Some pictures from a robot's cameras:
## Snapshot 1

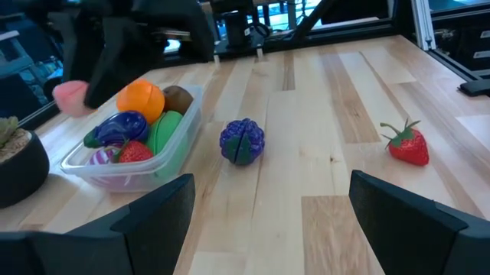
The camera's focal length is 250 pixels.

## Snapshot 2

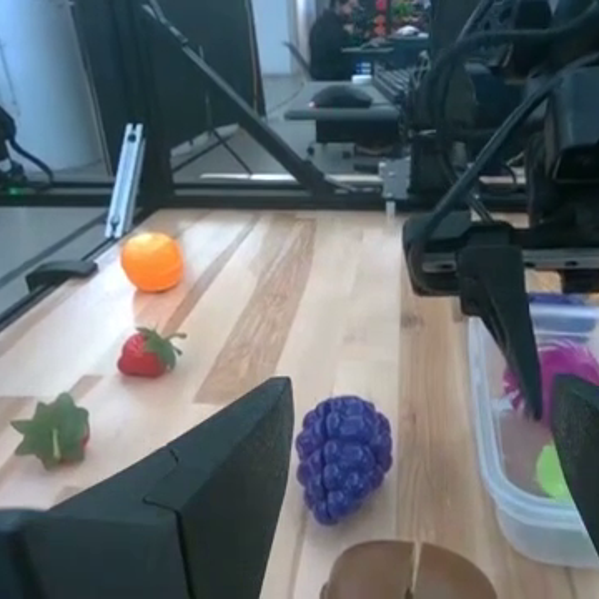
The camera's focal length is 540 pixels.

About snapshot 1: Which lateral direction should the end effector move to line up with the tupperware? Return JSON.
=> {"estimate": "left"}
